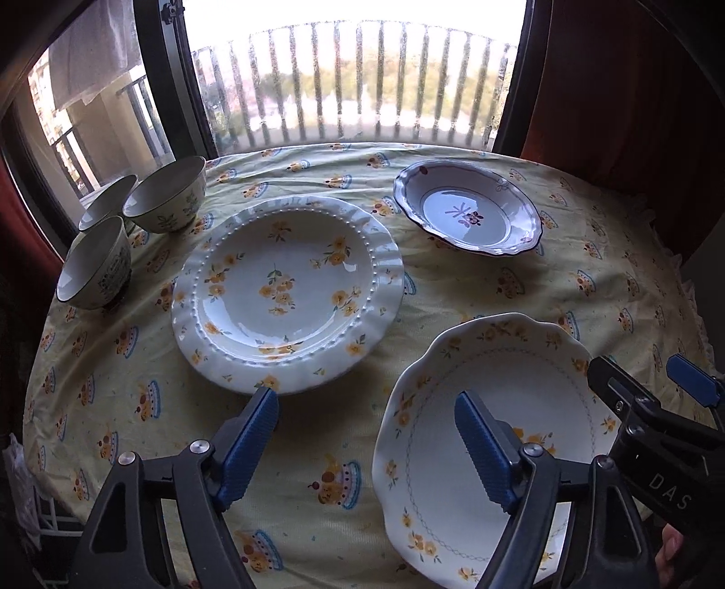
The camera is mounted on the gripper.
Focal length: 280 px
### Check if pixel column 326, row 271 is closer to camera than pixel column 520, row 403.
no

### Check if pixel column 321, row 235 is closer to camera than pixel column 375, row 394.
no

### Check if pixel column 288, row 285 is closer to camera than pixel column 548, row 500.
no

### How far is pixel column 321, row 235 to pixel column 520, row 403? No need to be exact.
approximately 24 centimeters

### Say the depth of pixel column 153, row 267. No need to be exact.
approximately 27 centimeters

